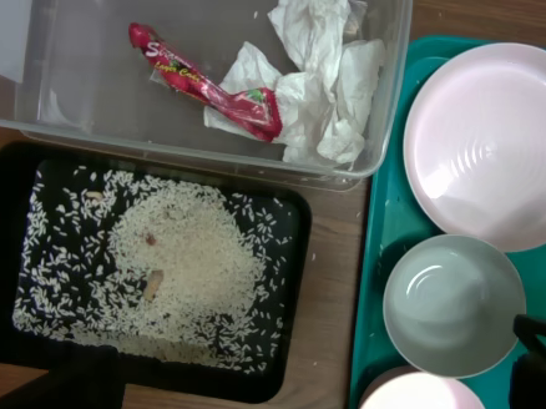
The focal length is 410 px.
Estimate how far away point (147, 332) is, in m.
0.38
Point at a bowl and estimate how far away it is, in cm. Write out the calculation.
Location: (455, 297)
Edge pixels: (433, 373), (474, 239)
Apparent size = √((474 - 433)² + (373 - 239)²) = 140 px
Physical size ≈ 12.0 cm
Depth = focal length × physical size / apparent size = 410 × 12.0 / 140 = 35.1 cm
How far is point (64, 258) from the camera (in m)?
0.37
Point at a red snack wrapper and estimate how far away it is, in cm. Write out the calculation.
Location: (249, 107)
Edge pixels: (130, 35), (282, 125)
Apparent size = √((282 - 130)² + (125 - 35)²) = 177 px
Physical size ≈ 13.6 cm
Depth = focal length × physical size / apparent size = 410 × 13.6 / 177 = 31.5 cm
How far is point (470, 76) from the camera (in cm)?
36.9
